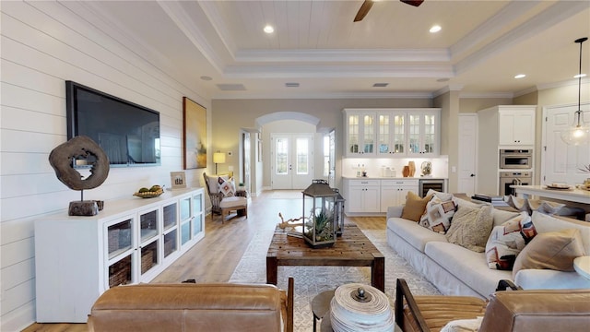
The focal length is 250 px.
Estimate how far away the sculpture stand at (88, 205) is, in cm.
207.2
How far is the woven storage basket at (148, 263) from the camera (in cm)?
268.2
